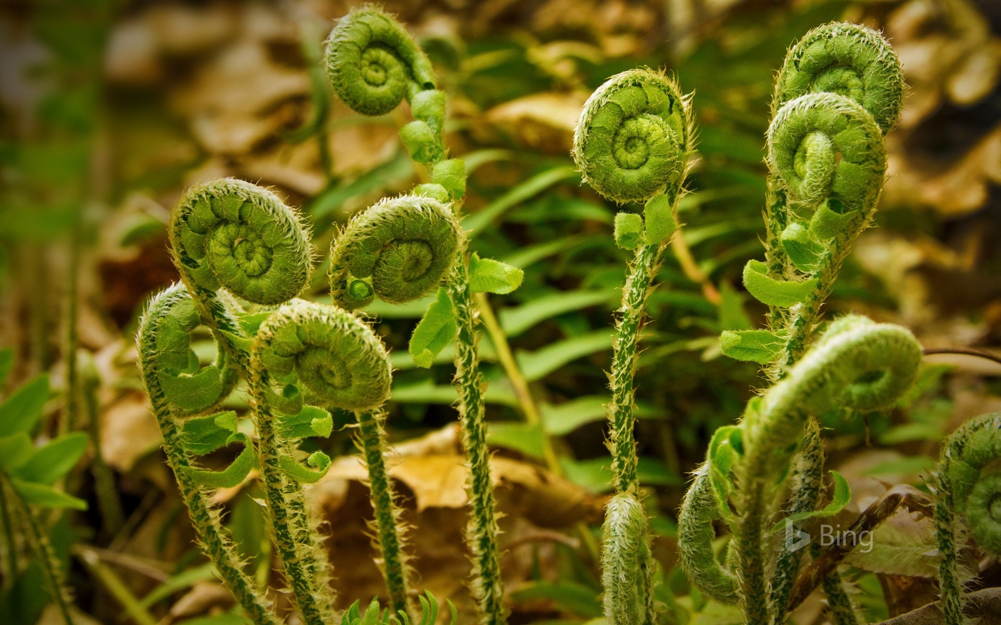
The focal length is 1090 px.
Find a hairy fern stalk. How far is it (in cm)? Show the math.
Position in the image: (649, 173)
Opposite edges: (625, 621), (641, 69)
Size in the image = √((641 - 625)² + (621 - 69)²) = 552 px
True size ≈ 11.7 cm
Distance = focal length · true size / size in the image = 1090 · 11.7 / 552 = 23.1 cm
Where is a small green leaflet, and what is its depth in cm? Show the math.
Position in the image: (723, 466)
Opposite edges: (723, 519), (725, 425)
Size in the image = √((725 - 723)² + (519 - 425)²) = 94 px
True size ≈ 1.9 cm
Distance = focal length · true size / size in the image = 1090 · 1.9 / 94 = 22.0 cm
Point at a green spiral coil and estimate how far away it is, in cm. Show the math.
Position in the image: (240, 242)
Opposite edges: (175, 209), (308, 276)
Size in the image = √((308 - 175)² + (276 - 209)²) = 149 px
True size ≈ 2.9 cm
Distance = focal length · true size / size in the image = 1090 · 2.9 / 149 = 21.2 cm
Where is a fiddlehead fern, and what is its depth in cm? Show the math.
Position in the image: (447, 177)
Opposite edges: (371, 7), (501, 622)
Size in the image = √((501 - 371)² + (622 - 7)²) = 629 px
True size ≈ 14.6 cm
Distance = focal length · true size / size in the image = 1090 · 14.6 / 629 = 25.3 cm
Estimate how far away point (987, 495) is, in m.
0.22
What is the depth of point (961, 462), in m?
0.22
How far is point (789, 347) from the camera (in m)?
0.23
